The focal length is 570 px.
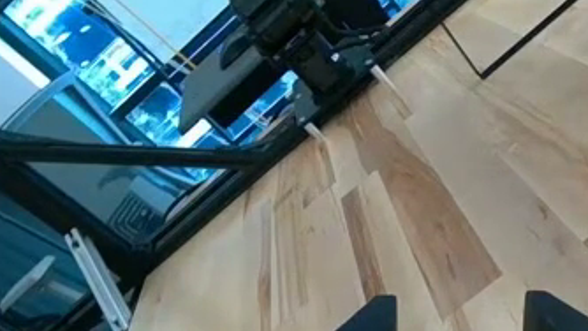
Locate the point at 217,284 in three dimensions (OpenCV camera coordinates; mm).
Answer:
(-76, 123, 606)

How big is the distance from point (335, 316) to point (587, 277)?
0.189m

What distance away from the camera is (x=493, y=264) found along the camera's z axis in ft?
1.019

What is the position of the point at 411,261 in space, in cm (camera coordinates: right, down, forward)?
(7.9, 6.4, 37.6)

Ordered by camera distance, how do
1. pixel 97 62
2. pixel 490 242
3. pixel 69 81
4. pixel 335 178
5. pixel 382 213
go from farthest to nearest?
pixel 97 62
pixel 69 81
pixel 335 178
pixel 382 213
pixel 490 242

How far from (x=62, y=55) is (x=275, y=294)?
11.848ft

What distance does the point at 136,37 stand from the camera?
353.9 centimetres

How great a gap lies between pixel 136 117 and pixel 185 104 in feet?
8.580

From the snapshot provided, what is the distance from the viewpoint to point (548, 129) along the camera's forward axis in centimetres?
36.9

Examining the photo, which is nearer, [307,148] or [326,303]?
[326,303]

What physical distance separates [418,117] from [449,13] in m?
0.224

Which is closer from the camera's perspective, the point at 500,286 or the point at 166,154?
the point at 500,286

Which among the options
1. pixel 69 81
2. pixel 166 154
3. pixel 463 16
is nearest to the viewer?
pixel 463 16

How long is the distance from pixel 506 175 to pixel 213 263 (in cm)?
38.6

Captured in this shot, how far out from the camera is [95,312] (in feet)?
2.762

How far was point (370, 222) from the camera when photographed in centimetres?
45.9

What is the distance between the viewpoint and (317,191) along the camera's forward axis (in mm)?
594

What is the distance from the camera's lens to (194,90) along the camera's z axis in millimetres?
1305

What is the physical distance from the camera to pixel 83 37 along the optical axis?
3.701 metres

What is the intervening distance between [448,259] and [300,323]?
5.27 inches

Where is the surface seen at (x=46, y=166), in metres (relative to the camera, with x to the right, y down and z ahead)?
(-0.310, 0.004, 0.809)

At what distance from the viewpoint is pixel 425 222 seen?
398 millimetres

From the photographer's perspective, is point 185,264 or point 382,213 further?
point 185,264
